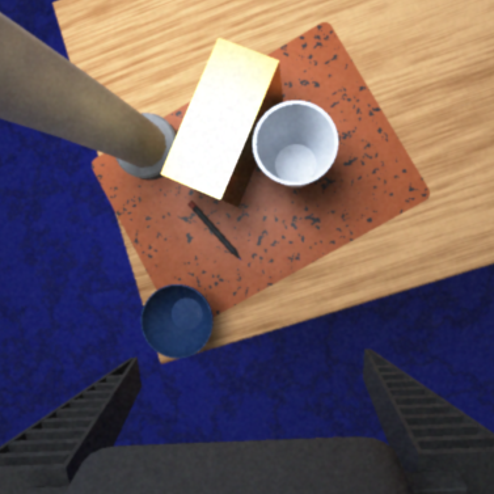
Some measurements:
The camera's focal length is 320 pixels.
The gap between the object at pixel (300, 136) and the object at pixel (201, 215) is 10.5 centimeters.
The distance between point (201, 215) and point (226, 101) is 15.9 centimeters.
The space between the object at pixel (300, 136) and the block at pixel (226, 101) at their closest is 0.7 centimeters.
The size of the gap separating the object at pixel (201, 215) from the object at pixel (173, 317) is 6.5 centimeters.
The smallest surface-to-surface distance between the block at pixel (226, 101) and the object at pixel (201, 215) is 1.6 centimeters.
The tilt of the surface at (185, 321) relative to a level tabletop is 1°.
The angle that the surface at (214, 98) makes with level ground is 0°.
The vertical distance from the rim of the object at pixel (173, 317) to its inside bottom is 3.8 centimeters.
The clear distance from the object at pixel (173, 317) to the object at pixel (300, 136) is 17.0 centimeters.
